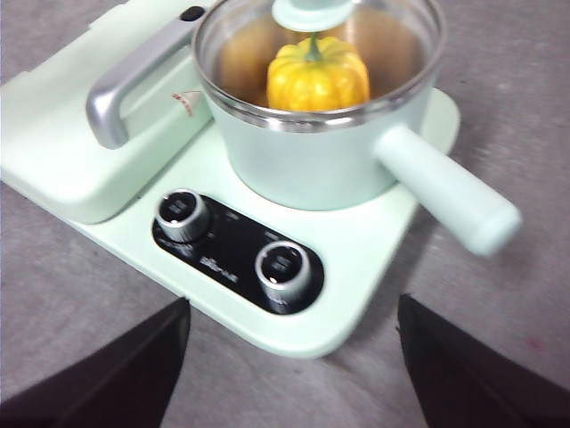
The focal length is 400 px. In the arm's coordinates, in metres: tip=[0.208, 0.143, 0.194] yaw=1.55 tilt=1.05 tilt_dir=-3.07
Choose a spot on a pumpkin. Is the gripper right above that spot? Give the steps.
Pumpkin: at (317, 73)
Where the gripper would land: (333, 426)
Gap right in the picture ≈ 0.008 m (as if seen from straight overhead; perspective puts the point's pixel left of the landing spot)
Gap up in the picture ≈ 0.206 m
Picture right, in the arm's axes = (cos(yaw), sin(yaw)) = (cos(1.55), sin(1.55)) = (0.021, 1.000)
Picture up, in the arm's axes = (-sin(yaw), cos(yaw)) = (-1.000, 0.021)
Move = gap right × picture right + gap up × picture up = 0.008 × (0.021, 1.000) + 0.206 × (-1.000, 0.021) = (-0.206, 0.012) m
Goal = tip + move = (0.208, 0.143) + (-0.206, 0.012) = (0.002, 0.155) m
Distance to move = √((-0.206)² + 0.012²) = 0.206 m
Lined up (within 0.02 m)? 0.206 ≥ 0.02, so no
